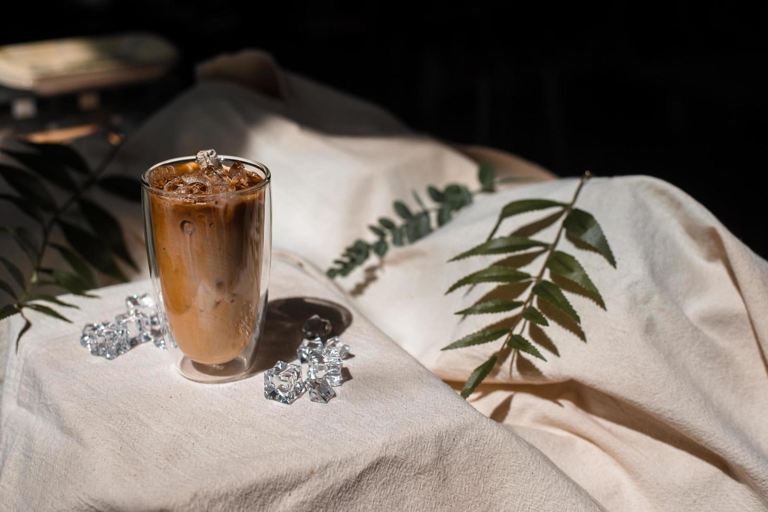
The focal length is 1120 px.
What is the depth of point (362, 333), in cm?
78.4
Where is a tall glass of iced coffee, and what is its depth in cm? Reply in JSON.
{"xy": [208, 258], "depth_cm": 69.8}
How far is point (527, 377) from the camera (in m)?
0.780
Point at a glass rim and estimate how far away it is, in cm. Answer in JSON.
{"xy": [204, 196], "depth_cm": 67.9}
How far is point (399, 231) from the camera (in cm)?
97.4
